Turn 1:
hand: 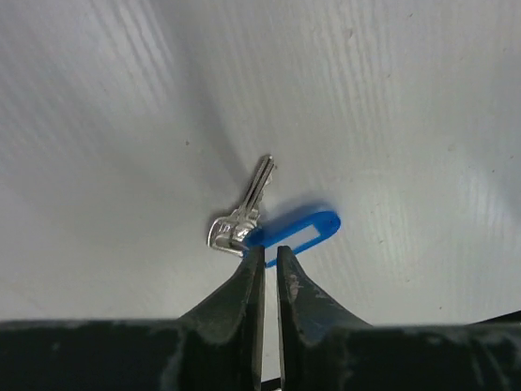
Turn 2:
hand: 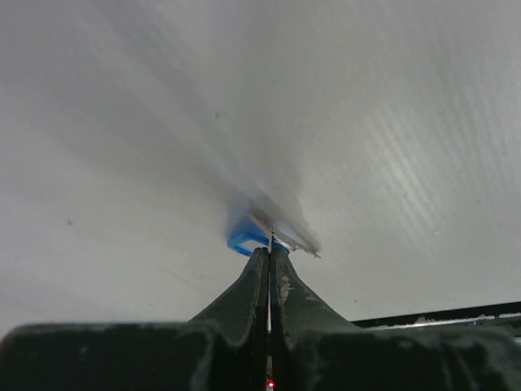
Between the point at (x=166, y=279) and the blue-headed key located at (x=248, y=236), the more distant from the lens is the point at (x=166, y=279).
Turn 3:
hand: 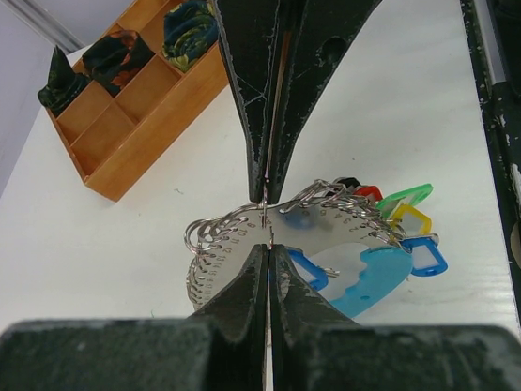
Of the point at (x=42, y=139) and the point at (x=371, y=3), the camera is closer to the point at (x=371, y=3).
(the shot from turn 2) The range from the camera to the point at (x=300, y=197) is 150 mm.
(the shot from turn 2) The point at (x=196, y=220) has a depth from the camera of 174 mm.
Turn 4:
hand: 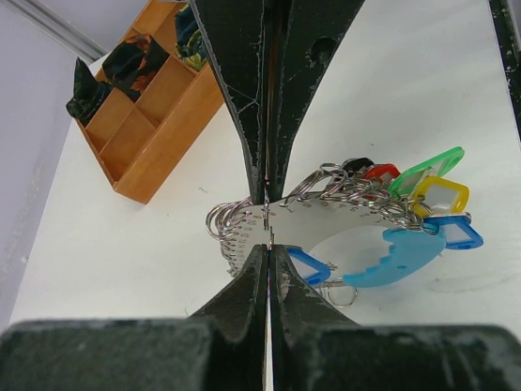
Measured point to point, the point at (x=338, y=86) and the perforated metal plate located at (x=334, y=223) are 243 mm apart.
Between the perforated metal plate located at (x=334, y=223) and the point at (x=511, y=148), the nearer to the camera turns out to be the perforated metal plate located at (x=334, y=223).
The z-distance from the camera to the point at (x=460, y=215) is 168 mm.
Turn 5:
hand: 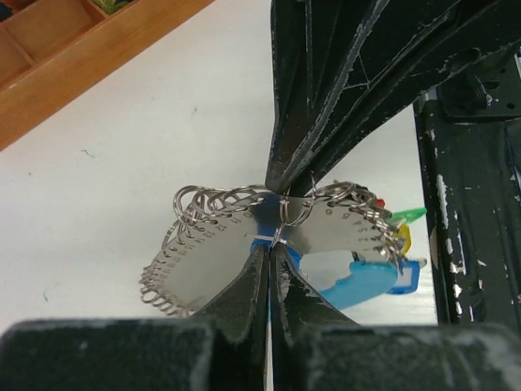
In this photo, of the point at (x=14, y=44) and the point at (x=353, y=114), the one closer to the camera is the point at (x=353, y=114).
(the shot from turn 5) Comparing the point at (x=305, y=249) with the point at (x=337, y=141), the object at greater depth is the point at (x=305, y=249).
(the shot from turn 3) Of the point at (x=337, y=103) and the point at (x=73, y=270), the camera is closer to the point at (x=337, y=103).
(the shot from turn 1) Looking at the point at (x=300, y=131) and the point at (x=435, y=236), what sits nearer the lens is the point at (x=300, y=131).
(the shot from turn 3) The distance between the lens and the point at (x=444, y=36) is 340 mm.
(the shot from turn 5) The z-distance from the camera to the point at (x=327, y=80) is 120 mm.
